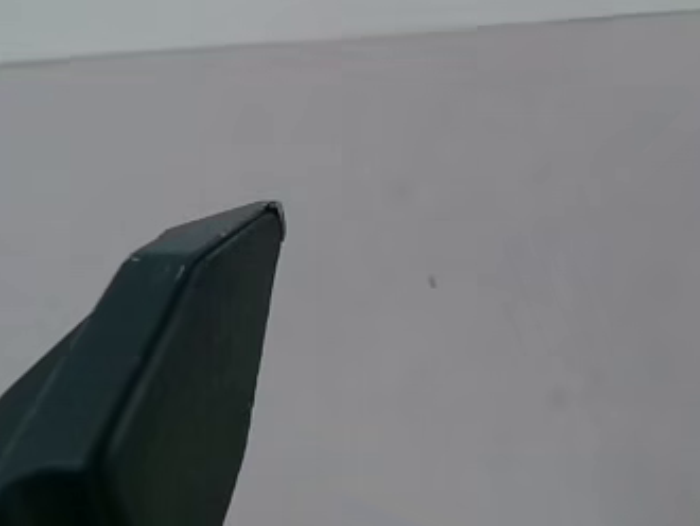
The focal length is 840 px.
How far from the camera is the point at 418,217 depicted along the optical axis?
248 millimetres

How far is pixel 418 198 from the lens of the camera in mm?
256

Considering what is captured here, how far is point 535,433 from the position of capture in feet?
0.581

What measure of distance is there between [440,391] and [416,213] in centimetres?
7.2

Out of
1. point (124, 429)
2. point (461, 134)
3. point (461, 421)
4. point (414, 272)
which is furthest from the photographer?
point (461, 134)

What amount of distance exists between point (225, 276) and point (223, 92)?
10.39 inches

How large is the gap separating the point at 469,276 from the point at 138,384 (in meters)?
0.162

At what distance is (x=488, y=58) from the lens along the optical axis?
31.8cm

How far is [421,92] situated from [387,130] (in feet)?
0.091

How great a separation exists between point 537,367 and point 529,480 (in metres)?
0.032

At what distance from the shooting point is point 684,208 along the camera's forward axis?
0.738ft

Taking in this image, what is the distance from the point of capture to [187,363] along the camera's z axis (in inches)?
2.95

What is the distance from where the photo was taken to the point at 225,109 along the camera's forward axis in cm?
32.5

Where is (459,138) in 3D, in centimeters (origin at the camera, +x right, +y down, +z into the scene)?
(3.7, -4.1, 27.7)

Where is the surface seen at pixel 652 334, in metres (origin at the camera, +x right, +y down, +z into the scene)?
(0.071, 0.017, 0.192)

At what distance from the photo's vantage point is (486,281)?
21.9 centimetres

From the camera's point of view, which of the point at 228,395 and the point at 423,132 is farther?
the point at 423,132

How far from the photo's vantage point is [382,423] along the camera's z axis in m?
0.187

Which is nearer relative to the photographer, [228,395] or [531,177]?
[228,395]

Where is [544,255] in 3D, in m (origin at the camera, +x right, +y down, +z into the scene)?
(0.052, -0.002, 0.223)

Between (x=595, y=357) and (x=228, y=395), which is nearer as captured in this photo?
(x=228, y=395)

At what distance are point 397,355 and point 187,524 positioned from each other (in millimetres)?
131

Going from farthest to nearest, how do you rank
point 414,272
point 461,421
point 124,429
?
1. point 414,272
2. point 461,421
3. point 124,429
